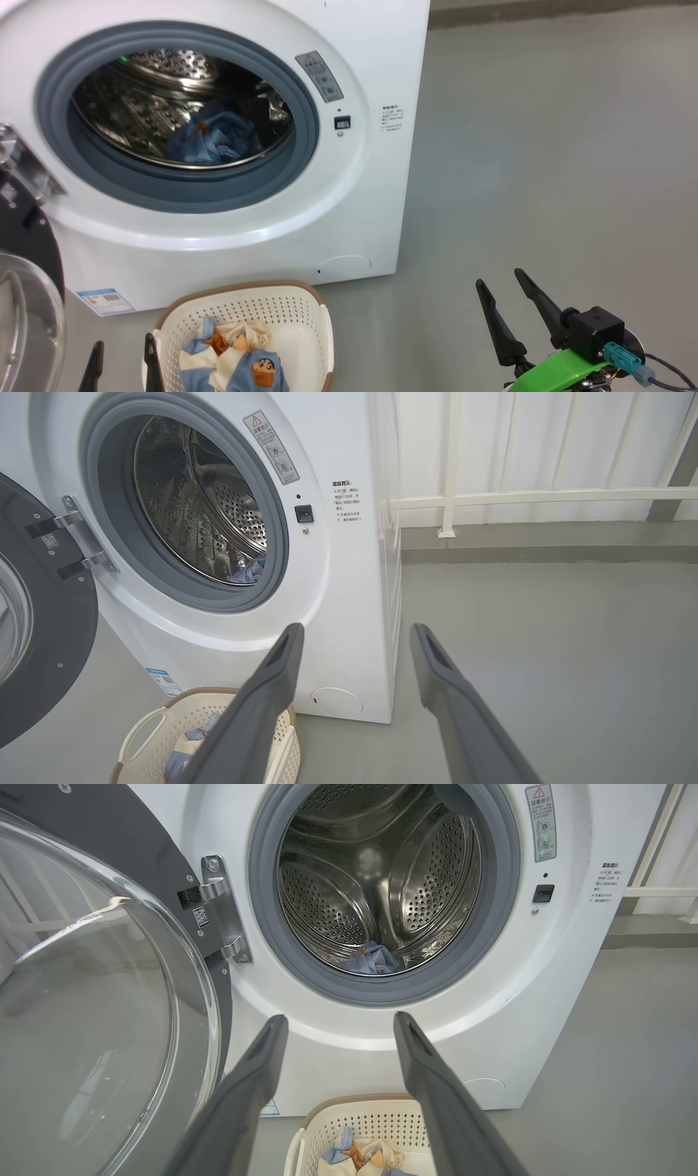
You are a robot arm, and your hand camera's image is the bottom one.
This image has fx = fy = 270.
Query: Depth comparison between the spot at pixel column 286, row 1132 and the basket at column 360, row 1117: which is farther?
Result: the spot at pixel column 286, row 1132
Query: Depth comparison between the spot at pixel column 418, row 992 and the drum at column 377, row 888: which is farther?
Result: the drum at column 377, row 888
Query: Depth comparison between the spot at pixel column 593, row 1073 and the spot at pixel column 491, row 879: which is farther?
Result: the spot at pixel column 593, row 1073
